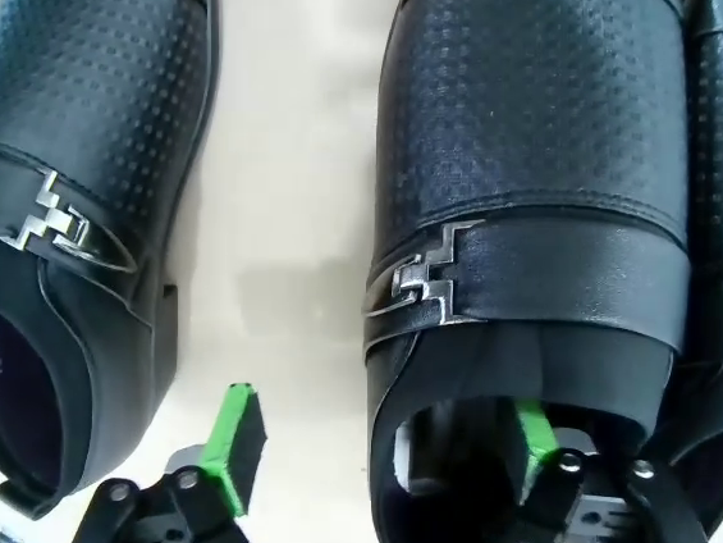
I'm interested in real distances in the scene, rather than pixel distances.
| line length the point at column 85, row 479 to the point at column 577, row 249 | 176 mm |
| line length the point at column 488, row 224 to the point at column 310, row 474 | 190 mm |
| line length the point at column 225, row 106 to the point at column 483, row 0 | 101 mm |
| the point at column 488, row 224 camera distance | 96 mm |
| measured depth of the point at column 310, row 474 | 233 mm |
